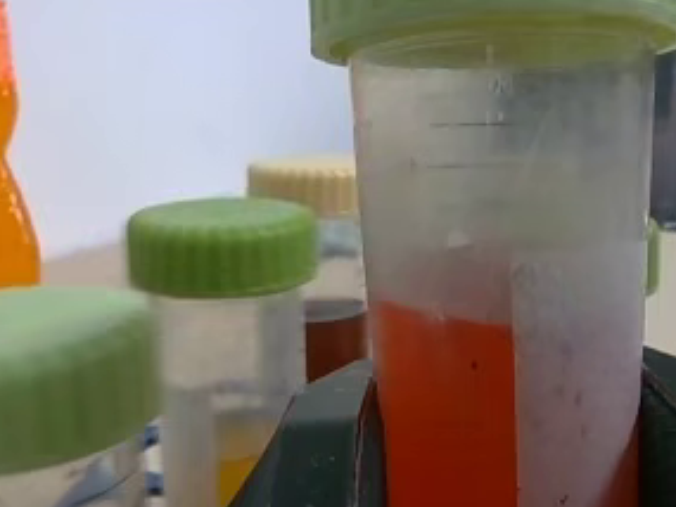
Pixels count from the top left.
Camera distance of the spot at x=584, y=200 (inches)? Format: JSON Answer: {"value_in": 3.0}
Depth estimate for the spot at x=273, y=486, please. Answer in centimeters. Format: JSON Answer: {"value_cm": 7.1}
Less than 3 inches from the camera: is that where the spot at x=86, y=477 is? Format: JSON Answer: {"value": false}
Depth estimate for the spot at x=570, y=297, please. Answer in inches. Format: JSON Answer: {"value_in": 3.0}
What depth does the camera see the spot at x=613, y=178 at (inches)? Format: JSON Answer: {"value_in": 3.0}
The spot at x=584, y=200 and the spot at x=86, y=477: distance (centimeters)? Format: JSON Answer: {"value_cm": 6.2}
